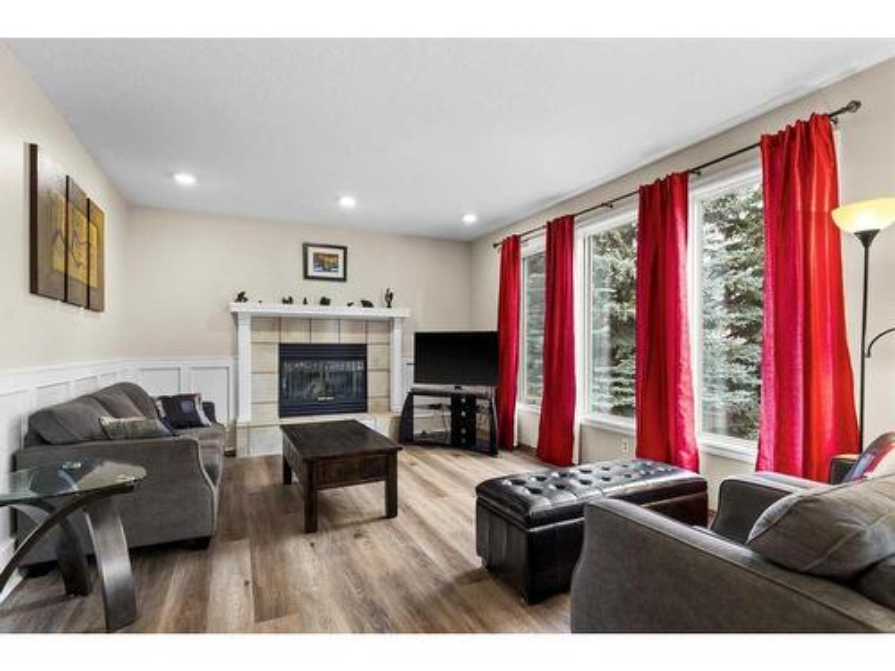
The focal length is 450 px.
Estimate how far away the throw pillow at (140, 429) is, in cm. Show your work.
Edge pixels: (102, 428), (169, 428)
Actual size: about 36.1 cm
Size in the image = 169 - 102 = 67 px
Distance from the camera = focal length * actual size / size in the image = 450 * 36.1 / 67 = 242.5 cm
